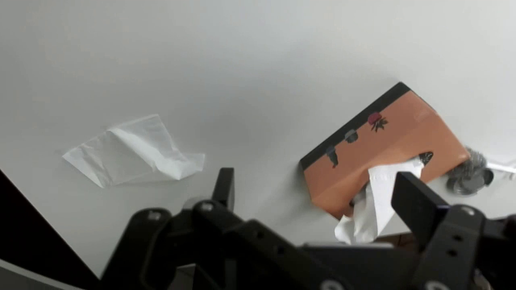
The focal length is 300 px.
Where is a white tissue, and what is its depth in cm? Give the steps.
Position in the image: (133, 154)
Edges: (64, 158), (176, 146)
Span in the image = √((176 - 64)² + (158 - 146)²) = 113 px
Real span ≈ 21.9 cm
Distance = focal length · real span / span in the image = 300 · 21.9 / 113 = 58.1 cm
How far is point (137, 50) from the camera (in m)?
0.472
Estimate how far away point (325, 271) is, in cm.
7.4
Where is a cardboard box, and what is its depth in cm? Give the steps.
Position in the image: (398, 130)
Edges: (321, 208), (438, 116)
Span in the image = √((438 - 321)² + (208 - 116)²) = 149 px
Real span ≈ 23.0 cm
Distance = focal length · real span / span in the image = 300 · 23.0 / 149 = 46.3 cm
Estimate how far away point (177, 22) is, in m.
0.451
